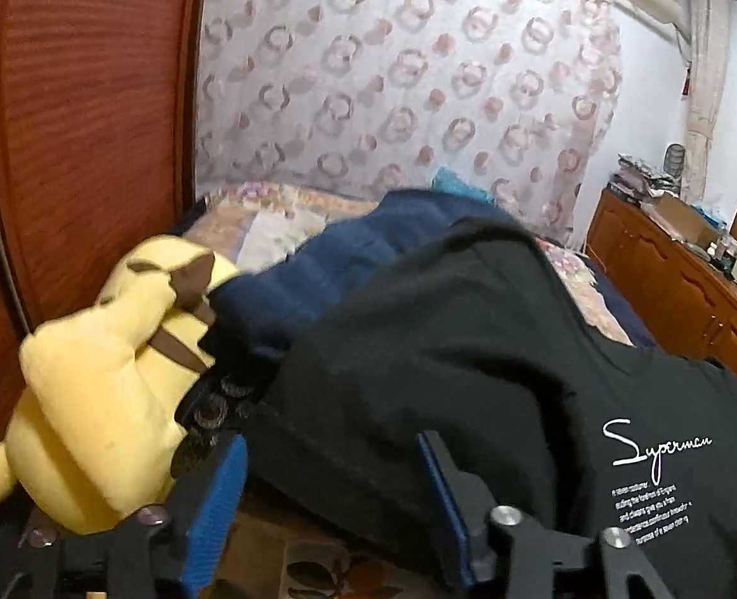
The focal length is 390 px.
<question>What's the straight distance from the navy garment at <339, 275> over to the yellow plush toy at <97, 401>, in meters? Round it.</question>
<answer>0.22 meters</answer>
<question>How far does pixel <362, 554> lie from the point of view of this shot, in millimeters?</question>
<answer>165 millimeters</answer>
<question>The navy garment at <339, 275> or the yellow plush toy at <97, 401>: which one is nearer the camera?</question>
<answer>The navy garment</answer>
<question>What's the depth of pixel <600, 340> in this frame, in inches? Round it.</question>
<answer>14 inches</answer>
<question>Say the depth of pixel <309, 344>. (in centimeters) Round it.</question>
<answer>13 centimeters</answer>
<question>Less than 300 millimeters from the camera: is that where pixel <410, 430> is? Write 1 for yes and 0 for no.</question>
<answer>1</answer>
